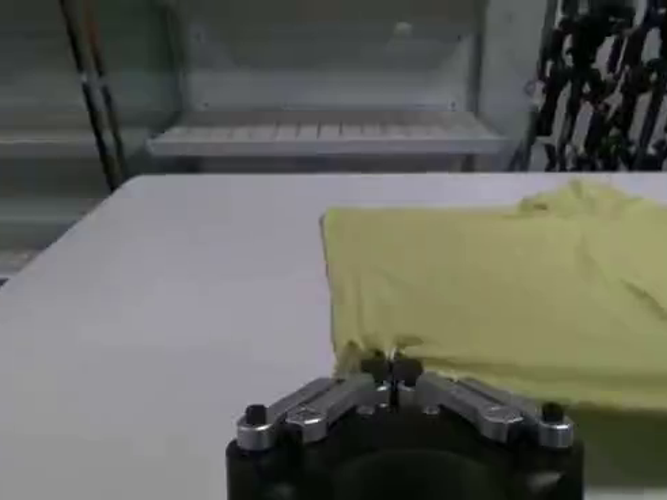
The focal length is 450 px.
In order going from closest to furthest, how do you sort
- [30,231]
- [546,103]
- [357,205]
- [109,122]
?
[357,205] < [109,122] < [546,103] < [30,231]

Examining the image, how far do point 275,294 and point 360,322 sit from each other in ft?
0.296

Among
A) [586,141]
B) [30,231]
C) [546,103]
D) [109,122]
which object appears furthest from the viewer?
[30,231]

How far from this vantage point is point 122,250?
1.653 ft

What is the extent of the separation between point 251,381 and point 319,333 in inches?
2.75

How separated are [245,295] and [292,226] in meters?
0.150

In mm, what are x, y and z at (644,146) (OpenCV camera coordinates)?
(904, -303, 1240)

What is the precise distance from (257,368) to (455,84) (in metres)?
1.318

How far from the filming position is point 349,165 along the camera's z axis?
1.468 metres

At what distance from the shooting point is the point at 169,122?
130.2cm

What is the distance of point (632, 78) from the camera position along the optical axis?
116.7cm

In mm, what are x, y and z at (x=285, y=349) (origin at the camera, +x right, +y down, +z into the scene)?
(-36, 77, 350)

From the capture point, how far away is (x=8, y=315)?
40.1 centimetres

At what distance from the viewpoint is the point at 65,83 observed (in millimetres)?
1416

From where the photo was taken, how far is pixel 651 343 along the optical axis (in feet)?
1.109

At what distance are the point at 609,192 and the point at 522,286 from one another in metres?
0.326

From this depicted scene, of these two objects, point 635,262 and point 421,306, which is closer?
point 421,306

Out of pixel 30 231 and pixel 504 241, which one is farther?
pixel 30 231

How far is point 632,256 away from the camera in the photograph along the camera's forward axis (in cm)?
46.1

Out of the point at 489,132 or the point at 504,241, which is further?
the point at 489,132

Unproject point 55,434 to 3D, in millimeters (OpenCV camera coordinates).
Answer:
(-173, 115, 288)

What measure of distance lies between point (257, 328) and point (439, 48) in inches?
49.68

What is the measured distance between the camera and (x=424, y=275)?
441mm
